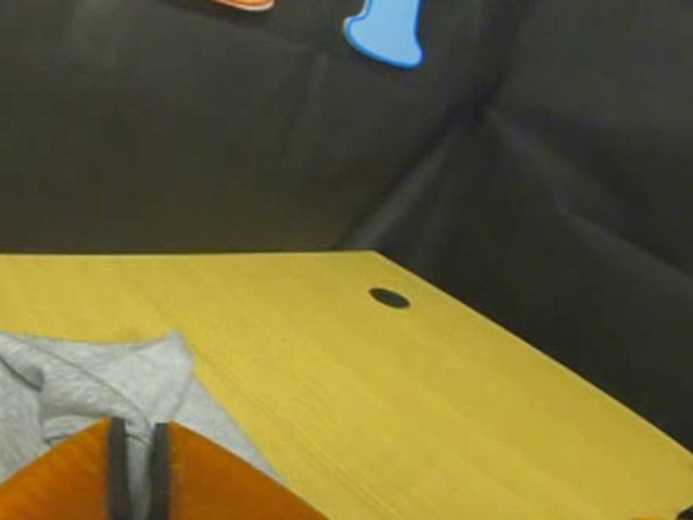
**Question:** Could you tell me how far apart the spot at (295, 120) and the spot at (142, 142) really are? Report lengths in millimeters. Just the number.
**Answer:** 173

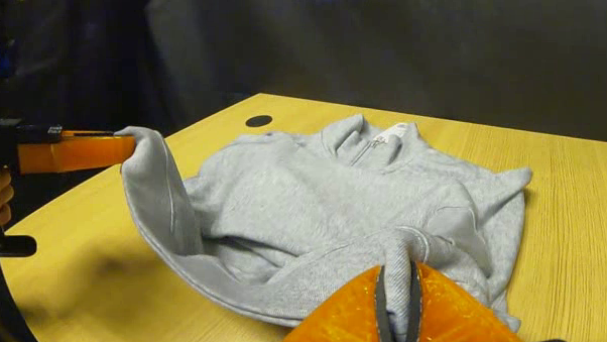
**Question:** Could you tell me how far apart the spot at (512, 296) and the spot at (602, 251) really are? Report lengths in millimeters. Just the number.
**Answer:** 125

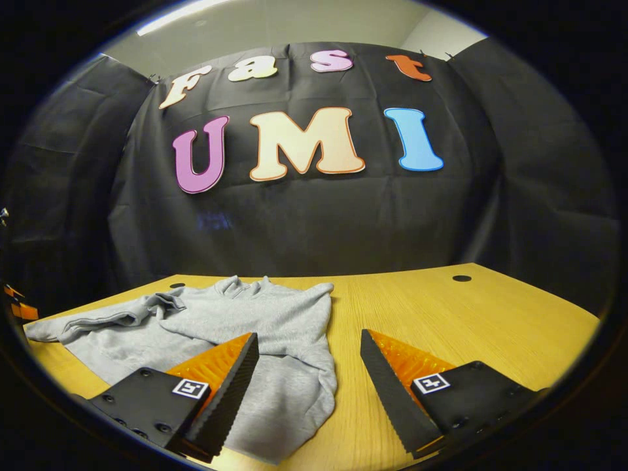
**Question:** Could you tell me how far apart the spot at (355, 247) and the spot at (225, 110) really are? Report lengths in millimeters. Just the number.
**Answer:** 768

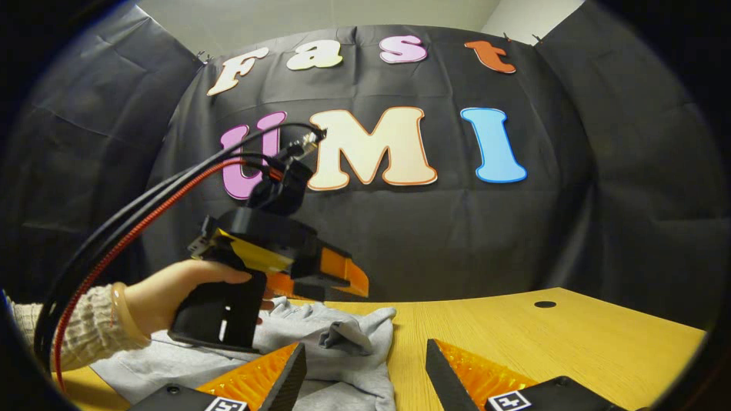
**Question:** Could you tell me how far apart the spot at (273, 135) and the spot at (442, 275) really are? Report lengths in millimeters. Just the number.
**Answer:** 708

